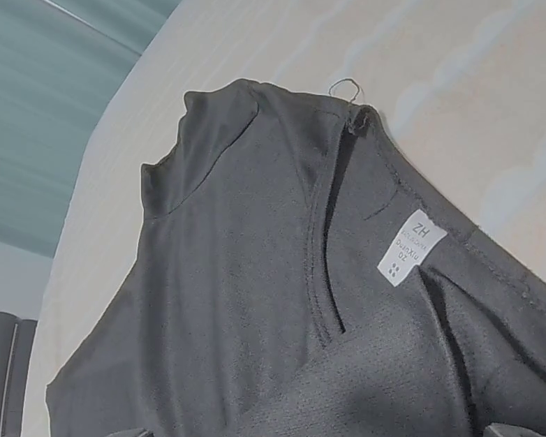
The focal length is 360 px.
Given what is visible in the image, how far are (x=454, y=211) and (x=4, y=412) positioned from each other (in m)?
2.459

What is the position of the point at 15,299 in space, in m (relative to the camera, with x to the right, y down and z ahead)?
(-1.773, 0.505, 2.177)

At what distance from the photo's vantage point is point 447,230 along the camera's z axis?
0.134 m

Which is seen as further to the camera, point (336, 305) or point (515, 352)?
point (336, 305)

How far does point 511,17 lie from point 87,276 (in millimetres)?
601

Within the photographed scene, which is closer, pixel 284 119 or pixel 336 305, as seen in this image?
pixel 336 305

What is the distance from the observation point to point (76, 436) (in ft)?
1.180

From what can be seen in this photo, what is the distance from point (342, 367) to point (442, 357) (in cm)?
3.8

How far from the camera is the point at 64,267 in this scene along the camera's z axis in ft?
2.453

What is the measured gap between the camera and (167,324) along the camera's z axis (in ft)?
0.894

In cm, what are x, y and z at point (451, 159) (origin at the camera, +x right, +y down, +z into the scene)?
(7.8, -2.7, 14.9)

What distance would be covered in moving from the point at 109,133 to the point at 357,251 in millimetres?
956

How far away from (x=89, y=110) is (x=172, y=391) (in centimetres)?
179.6

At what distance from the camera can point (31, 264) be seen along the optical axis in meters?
2.402

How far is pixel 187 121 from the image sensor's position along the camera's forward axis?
394 millimetres

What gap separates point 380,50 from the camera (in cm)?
21.5

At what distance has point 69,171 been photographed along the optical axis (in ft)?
6.442

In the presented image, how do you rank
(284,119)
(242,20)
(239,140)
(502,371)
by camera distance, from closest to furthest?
(502,371)
(284,119)
(239,140)
(242,20)

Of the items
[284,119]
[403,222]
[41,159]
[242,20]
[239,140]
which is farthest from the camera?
[41,159]

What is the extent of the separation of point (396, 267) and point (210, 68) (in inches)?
16.09

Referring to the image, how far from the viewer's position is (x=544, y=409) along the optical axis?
0.080 meters

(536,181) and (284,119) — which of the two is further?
(284,119)

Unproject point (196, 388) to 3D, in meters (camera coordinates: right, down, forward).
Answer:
(-0.050, 0.107, 0.215)
